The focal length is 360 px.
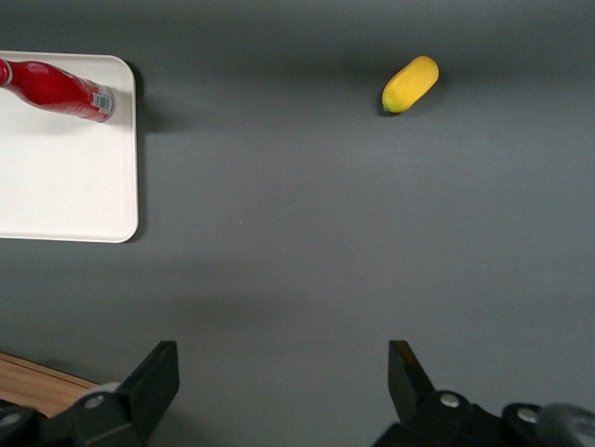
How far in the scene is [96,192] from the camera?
1.732ft

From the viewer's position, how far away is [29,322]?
0.560 metres

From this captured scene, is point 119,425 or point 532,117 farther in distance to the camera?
point 532,117

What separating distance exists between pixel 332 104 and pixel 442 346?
0.407m

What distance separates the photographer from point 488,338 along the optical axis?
558mm

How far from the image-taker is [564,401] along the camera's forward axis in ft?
1.880

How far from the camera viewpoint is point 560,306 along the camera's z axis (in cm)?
55.0

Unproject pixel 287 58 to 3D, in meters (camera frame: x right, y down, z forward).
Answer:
(-0.020, -0.232, 0.499)

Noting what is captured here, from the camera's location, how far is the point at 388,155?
518 millimetres

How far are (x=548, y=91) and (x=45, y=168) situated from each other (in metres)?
0.737

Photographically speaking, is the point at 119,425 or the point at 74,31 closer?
the point at 119,425

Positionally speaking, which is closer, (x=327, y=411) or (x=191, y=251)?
(x=191, y=251)

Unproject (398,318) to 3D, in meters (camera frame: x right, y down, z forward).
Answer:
(0.149, 0.147, 0.554)

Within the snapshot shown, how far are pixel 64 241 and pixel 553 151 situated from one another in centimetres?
74.0

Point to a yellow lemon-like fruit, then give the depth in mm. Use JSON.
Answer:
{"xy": [409, 84], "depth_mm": 461}

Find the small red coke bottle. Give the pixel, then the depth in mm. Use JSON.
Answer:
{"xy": [59, 90], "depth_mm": 390}

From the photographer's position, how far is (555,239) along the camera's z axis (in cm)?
53.4

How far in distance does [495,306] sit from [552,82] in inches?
13.24

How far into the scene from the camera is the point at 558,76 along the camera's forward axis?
501 mm

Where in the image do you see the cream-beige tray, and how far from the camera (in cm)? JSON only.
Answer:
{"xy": [65, 186], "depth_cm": 52.8}
